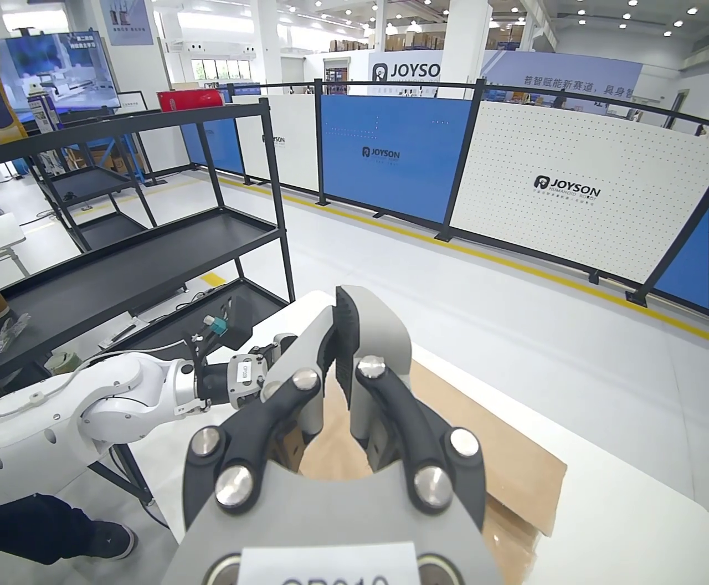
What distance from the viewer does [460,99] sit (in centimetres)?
185.6

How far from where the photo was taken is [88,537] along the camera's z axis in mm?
714

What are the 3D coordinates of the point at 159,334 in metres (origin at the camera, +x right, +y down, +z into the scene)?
(-0.681, 0.154, 1.001)

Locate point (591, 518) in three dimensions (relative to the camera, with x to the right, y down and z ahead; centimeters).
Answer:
(40.4, 36.1, 39.3)

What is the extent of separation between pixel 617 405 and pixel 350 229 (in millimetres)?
2157

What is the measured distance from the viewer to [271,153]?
752mm

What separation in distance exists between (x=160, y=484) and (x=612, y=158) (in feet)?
8.35

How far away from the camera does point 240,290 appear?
3.940 feet

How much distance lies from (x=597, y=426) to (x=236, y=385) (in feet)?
5.05

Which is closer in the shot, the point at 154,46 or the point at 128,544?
the point at 128,544

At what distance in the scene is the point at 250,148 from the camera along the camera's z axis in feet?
10.64

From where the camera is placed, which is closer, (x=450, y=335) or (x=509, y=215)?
(x=450, y=335)

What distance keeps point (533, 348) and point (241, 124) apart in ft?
11.88

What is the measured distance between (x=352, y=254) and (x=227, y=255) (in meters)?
1.50

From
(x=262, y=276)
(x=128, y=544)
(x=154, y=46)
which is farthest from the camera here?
(x=154, y=46)

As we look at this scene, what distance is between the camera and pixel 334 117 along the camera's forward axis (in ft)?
8.11

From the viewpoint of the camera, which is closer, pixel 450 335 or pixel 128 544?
pixel 128 544

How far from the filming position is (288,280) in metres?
1.02

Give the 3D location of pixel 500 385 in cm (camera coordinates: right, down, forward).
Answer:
(75.9, 44.8, 127.6)

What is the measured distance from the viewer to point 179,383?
1.135 feet

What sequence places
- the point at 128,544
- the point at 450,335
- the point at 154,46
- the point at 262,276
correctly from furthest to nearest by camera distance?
1. the point at 154,46
2. the point at 262,276
3. the point at 450,335
4. the point at 128,544

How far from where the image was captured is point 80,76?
246.4cm

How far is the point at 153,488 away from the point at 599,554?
71.3 cm
